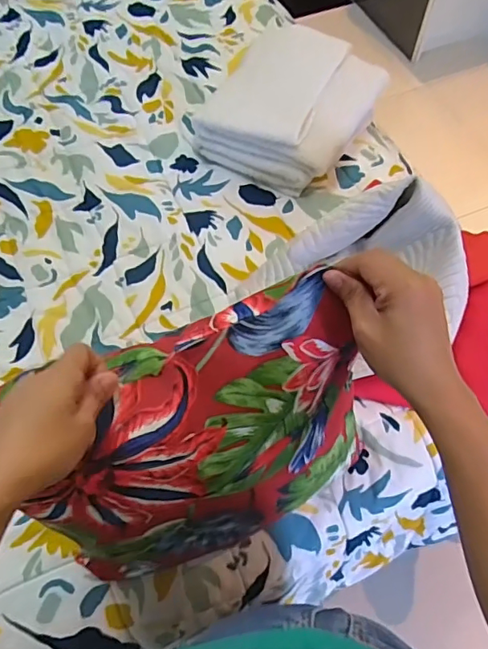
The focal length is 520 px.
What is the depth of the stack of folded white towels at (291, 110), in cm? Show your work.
Edges: (346, 41), (238, 174)
Actual size ≈ 31.7 cm
Apparent size = √((346 - 238)² + (174 - 41)²) = 171 px
Distance from the camera = focal length × actual size / apparent size = 520 × 31.7 / 171 = 96.4 cm
